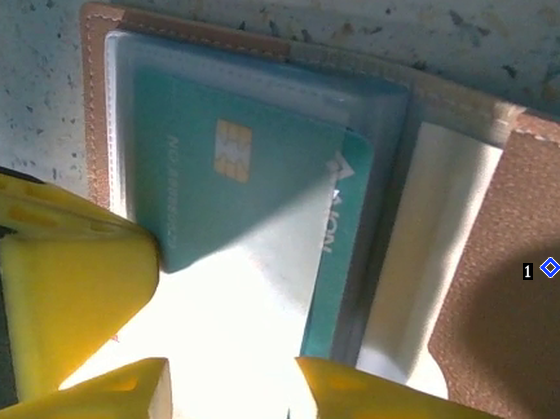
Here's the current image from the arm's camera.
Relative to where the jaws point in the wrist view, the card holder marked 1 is 1.2 inches up.
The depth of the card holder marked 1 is 2.9 inches.
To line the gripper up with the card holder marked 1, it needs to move 1.8 inches to the right.
